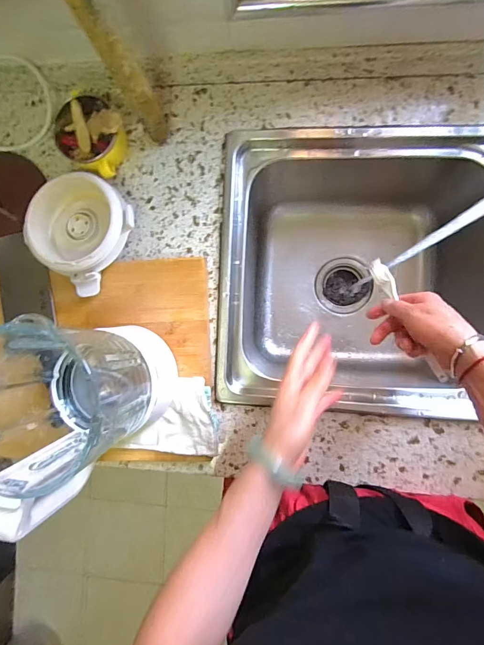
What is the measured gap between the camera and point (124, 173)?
21.65 inches

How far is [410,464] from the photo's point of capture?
511 millimetres

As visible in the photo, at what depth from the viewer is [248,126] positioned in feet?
1.74

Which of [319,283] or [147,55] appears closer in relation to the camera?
[147,55]

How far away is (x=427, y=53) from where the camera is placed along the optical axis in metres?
0.47

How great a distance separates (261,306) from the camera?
71.4 cm

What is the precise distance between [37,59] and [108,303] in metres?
0.36

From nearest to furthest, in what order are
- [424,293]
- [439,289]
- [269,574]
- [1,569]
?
[269,574]
[424,293]
[439,289]
[1,569]

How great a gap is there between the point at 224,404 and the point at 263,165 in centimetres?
35.7

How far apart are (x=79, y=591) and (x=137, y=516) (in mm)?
356

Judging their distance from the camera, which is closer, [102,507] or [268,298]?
[268,298]

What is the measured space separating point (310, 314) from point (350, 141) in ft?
1.05

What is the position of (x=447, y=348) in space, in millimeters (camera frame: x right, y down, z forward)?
(215, 27, 383)

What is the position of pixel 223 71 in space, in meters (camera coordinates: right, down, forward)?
(-0.027, -0.355, 0.514)

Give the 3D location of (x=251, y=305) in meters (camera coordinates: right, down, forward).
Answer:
(0.017, -0.033, 0.692)

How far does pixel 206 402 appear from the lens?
1.640ft

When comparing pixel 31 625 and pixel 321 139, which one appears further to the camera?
pixel 31 625

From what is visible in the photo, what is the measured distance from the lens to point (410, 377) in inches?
25.93

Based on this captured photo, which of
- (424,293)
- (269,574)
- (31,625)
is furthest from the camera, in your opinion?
(31,625)

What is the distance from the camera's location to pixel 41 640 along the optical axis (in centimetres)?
132.9

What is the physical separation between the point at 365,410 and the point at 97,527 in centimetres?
129.4

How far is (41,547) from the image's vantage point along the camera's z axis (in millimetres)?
1332

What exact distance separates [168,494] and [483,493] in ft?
3.65
